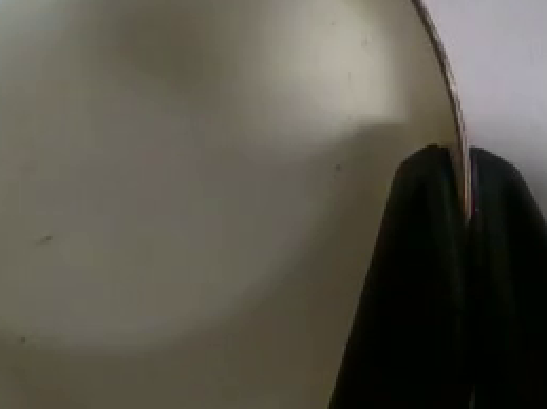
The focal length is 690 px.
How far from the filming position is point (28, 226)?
183mm

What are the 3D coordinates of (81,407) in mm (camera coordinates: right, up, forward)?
(-44, -48, 176)

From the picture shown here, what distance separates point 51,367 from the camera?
0.588ft

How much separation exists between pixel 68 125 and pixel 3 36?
27 millimetres

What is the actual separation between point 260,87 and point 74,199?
5.5 centimetres

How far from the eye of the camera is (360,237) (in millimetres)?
159

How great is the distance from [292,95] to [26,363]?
3.60 inches

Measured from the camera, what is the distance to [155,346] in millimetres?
175

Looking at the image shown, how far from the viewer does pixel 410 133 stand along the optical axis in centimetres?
14.8

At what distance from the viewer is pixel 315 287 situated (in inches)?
6.44

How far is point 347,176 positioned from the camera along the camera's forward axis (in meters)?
0.160

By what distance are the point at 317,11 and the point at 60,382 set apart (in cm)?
10.8

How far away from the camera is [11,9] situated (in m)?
0.181

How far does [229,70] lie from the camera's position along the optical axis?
0.170 metres

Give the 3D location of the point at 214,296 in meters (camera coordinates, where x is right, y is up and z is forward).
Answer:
(-0.013, -0.022, 0.173)

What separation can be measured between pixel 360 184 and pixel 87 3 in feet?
0.265

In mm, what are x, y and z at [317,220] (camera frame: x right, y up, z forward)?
(11, -4, 164)

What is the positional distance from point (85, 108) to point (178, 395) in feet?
0.243
